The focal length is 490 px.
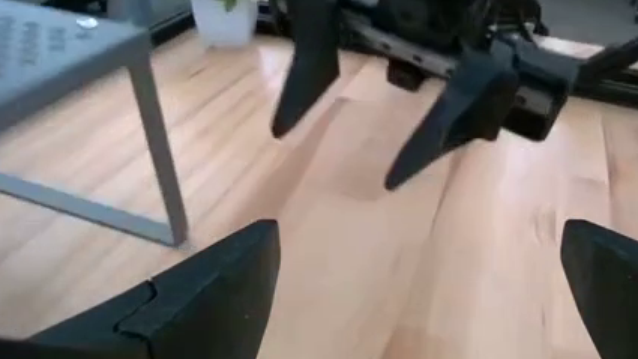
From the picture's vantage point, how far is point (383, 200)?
39.0cm

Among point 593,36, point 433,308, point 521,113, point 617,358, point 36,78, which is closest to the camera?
point 617,358

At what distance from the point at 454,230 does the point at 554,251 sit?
0.075m

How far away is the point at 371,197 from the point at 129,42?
21.2cm

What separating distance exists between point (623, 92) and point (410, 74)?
36.9 centimetres

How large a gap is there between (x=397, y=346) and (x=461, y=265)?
8.2 cm

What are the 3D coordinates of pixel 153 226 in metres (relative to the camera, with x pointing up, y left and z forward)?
(-0.033, 0.117, 0.368)

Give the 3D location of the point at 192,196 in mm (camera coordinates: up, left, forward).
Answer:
(-13, 97, 398)

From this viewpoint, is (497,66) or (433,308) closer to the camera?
(497,66)

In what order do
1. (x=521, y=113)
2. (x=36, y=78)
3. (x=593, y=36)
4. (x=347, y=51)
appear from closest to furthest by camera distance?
1. (x=36, y=78)
2. (x=521, y=113)
3. (x=347, y=51)
4. (x=593, y=36)

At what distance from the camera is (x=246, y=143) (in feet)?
1.494

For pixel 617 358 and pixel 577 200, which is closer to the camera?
pixel 617 358

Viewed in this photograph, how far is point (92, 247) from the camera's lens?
14.00 inches

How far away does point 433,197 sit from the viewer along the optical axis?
15.48 inches

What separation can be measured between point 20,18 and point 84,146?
19.4 cm

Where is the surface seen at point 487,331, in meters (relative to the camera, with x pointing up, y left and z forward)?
(-0.094, -0.104, 0.293)

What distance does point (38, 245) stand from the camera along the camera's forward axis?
1.173 ft

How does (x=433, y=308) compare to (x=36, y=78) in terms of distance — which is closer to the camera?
(x=36, y=78)

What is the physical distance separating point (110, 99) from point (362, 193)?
28.6 centimetres

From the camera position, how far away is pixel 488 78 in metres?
0.225

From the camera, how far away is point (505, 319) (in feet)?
0.982

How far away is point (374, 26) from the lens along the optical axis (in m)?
0.268

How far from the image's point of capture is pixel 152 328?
0.212ft
